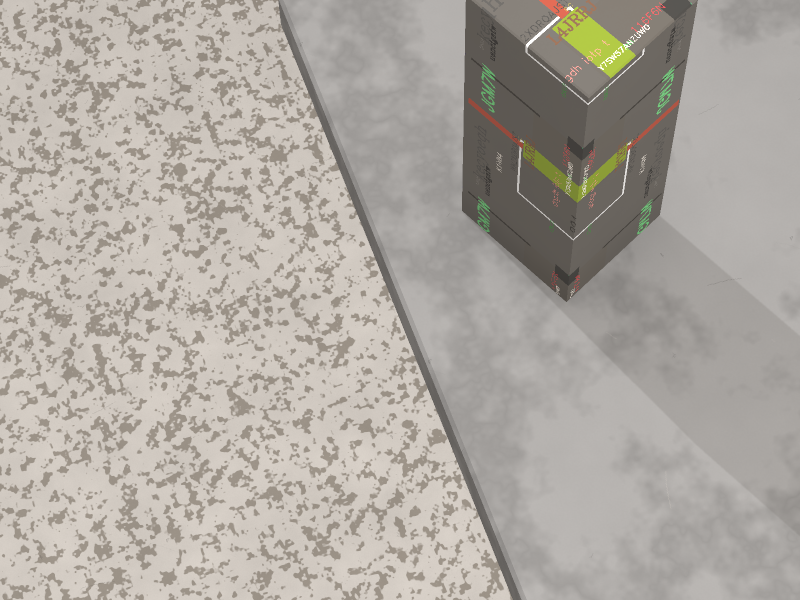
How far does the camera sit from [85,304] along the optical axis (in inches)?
80.96

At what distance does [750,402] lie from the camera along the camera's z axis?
3.883ft

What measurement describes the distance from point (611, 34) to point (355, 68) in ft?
0.833

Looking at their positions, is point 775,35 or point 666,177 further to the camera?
point 775,35

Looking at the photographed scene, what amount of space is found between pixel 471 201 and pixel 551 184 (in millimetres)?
97

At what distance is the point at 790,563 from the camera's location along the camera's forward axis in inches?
45.22

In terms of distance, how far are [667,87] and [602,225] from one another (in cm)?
9.4

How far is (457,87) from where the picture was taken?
1261 mm

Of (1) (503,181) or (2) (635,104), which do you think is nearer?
(2) (635,104)

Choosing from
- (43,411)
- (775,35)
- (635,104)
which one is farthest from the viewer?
(43,411)

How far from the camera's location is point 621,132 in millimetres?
1091

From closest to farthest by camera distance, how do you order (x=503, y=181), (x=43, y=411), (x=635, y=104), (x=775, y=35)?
(x=635, y=104) < (x=503, y=181) < (x=775, y=35) < (x=43, y=411)

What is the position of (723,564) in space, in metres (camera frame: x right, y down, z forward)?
(0.151, 0.124, 1.149)

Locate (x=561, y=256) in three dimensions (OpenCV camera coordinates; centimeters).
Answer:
(7.7, -2.1, 117.1)

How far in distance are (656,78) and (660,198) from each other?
140 mm

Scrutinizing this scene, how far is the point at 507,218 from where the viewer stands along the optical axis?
119.0 cm

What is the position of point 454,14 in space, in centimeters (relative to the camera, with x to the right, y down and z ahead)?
(2.8, -14.9, 128.0)

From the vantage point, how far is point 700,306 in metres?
1.206

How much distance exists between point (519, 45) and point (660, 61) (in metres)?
0.066

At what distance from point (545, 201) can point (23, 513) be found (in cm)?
94.2

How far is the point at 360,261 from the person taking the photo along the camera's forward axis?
2070mm

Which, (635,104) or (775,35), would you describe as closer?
(635,104)

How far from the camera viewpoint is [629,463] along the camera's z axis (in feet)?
3.842
